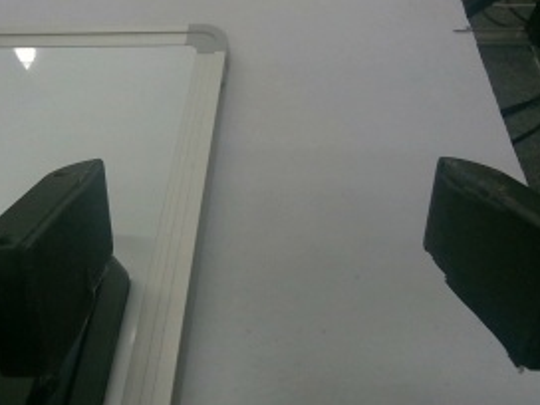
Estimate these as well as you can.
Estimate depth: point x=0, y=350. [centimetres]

6.9 centimetres

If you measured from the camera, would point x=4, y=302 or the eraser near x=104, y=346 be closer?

point x=4, y=302

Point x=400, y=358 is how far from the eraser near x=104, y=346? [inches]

4.2 inches

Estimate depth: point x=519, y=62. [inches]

46.6 inches

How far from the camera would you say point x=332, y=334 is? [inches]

6.6 inches

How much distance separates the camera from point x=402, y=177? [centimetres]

20.6 centimetres

